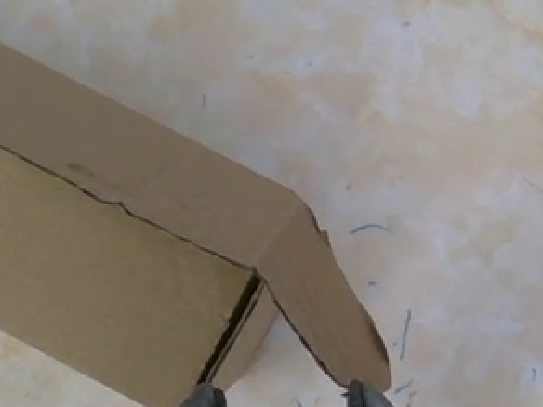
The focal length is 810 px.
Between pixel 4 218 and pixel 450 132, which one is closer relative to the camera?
pixel 4 218

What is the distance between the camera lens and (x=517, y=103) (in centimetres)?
41.2

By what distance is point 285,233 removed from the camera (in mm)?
183

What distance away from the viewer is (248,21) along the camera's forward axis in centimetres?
42.0

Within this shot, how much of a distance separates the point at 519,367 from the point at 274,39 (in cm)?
20.5

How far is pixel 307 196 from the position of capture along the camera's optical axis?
402mm

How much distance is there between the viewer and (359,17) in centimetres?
42.1

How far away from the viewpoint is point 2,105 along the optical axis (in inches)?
7.67

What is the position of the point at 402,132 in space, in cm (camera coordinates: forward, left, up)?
(40.9, -6.6, 3.5)

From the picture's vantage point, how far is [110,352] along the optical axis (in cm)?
20.7

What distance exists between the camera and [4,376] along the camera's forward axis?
1.257ft

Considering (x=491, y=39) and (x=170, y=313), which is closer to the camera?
(x=170, y=313)

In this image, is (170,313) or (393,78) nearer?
(170,313)

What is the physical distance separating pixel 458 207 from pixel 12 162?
0.248m

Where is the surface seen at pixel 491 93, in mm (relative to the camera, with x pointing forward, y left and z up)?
(413, -113, 55)

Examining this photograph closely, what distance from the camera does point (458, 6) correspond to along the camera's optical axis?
1.387ft

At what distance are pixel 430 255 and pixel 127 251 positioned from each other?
0.720 feet

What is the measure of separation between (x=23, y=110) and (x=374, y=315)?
0.235 m

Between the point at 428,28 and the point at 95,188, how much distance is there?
0.928 feet

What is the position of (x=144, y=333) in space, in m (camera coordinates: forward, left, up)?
(0.208, 0.033, -0.034)
